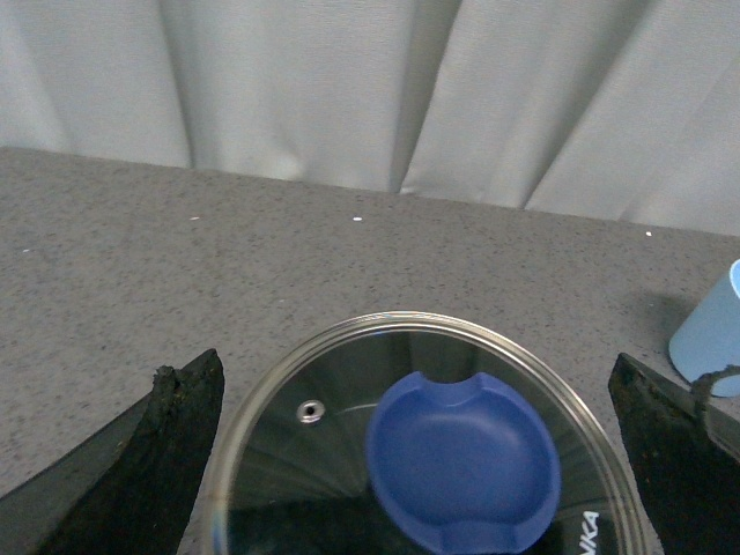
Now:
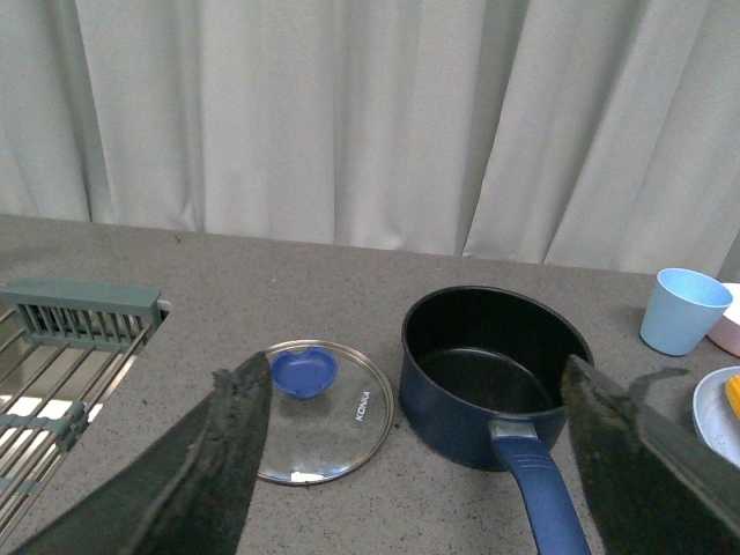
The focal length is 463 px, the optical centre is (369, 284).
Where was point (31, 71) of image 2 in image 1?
out of view
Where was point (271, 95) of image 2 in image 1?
out of view
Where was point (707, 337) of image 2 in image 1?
out of view
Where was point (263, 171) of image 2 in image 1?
[18, 25]
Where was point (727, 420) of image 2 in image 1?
out of view
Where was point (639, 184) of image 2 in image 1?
[712, 89]
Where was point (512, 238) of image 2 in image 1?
[482, 170]
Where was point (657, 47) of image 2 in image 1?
out of view
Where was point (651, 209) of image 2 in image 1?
[710, 133]
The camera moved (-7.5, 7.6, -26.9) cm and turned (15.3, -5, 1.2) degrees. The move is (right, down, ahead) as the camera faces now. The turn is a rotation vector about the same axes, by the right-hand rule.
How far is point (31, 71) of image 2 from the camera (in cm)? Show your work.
Same point in image 1: out of view, so can't triangulate
Depth: about 61.1 cm
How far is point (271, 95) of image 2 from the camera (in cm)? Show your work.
Same point in image 1: out of view, so can't triangulate
Depth: about 60.3 cm
